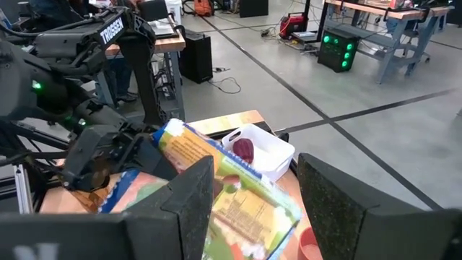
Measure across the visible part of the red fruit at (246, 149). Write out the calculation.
Real span ~ 7.4 cm
Opposite edges: (235, 142), (254, 155)
Apparent span = sqrt((254 - 235)**2 + (155 - 142)**2) = 23 px
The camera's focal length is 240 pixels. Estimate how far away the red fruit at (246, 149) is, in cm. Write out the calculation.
Depth = focal length * real span / apparent span = 240 * 7.4 / 23 = 77.2 cm
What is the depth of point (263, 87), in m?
3.017
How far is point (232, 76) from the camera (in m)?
3.285
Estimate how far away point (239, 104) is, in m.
2.669
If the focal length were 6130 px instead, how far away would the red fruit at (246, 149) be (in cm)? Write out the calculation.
Depth = focal length * real span / apparent span = 6130 * 7.4 / 23 = 1972.3 cm
